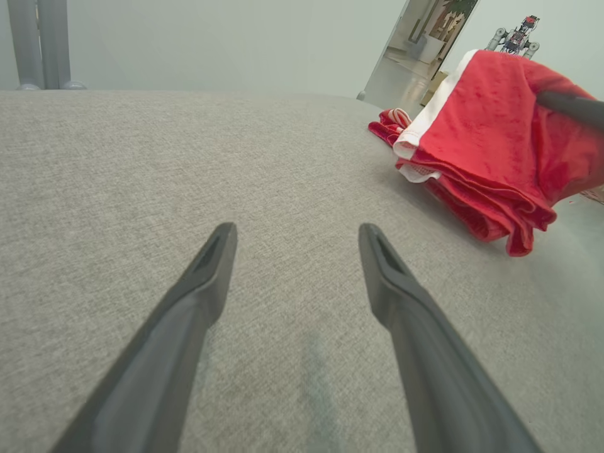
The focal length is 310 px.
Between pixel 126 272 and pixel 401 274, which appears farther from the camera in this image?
pixel 126 272

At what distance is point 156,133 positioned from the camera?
216 millimetres

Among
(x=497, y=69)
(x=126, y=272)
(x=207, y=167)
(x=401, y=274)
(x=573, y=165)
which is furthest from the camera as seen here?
(x=497, y=69)

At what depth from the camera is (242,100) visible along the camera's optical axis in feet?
1.10

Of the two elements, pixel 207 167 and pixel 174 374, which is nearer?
pixel 174 374

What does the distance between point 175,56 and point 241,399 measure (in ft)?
2.15

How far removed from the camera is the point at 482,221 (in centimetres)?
26.8

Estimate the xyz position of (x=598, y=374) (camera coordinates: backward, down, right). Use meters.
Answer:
(-0.217, 0.106, 0.210)

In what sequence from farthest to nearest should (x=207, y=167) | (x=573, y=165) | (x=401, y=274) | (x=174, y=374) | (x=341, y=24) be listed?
(x=341, y=24)
(x=573, y=165)
(x=207, y=167)
(x=401, y=274)
(x=174, y=374)

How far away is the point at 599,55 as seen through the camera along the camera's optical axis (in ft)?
7.89

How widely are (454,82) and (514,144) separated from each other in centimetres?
7.7

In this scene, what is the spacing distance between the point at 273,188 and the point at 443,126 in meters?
0.17

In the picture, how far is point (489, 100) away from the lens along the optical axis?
273 mm

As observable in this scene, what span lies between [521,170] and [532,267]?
0.09 m

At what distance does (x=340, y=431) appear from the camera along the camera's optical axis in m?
0.12

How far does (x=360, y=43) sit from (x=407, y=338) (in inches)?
41.58

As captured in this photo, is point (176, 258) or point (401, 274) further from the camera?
point (176, 258)

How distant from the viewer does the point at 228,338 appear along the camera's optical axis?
0.406ft

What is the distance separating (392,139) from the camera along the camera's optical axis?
371mm

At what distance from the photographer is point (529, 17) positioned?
257.9 cm

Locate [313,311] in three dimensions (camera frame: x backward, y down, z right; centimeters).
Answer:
(-14.9, 4.1, 0.6)

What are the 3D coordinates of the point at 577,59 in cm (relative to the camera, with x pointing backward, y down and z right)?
(-249.8, -140.4, 232.3)
